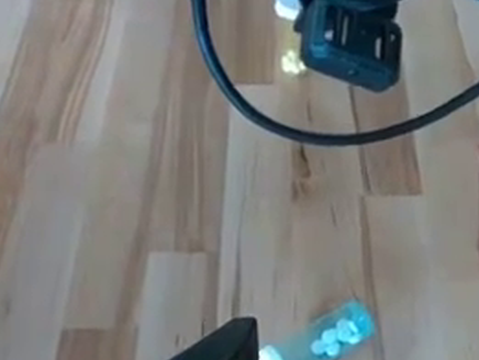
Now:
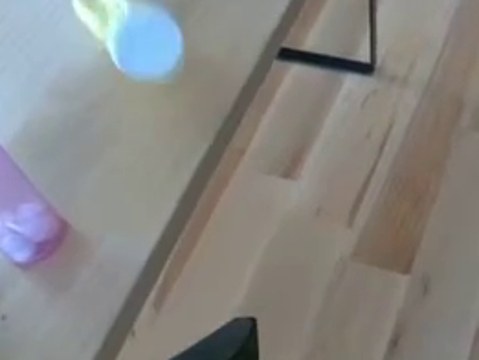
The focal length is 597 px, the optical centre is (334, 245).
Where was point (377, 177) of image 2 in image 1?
out of view
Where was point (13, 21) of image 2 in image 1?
out of view
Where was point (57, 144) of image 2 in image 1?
out of view
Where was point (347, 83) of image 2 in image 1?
out of view
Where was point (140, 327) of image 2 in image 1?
out of view
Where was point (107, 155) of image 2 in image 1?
out of view
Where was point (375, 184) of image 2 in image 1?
out of view
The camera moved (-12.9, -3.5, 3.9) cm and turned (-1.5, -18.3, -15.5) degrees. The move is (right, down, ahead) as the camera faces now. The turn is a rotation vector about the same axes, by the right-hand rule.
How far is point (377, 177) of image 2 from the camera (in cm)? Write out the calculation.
Same point in image 1: out of view, so can't triangulate
Depth ≈ 39.2 cm
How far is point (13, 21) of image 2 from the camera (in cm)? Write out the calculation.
Same point in image 1: out of view, so can't triangulate
Depth ≈ 27.0 cm
